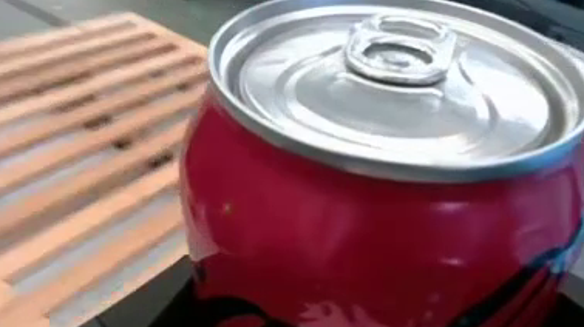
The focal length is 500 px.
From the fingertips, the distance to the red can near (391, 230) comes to 4.6 centimeters.
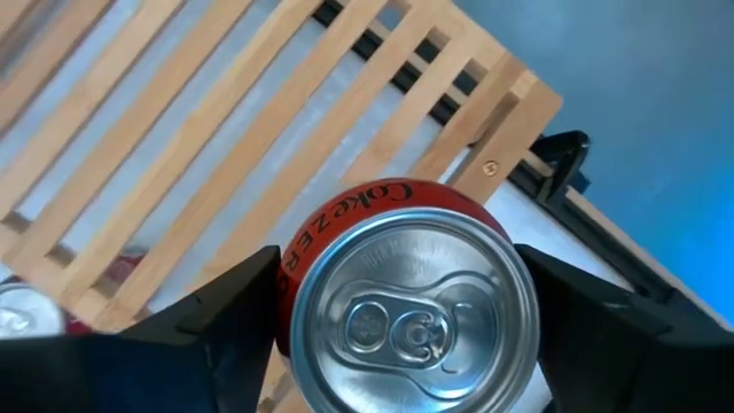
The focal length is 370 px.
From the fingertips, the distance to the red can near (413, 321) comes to 2.9 centimeters.
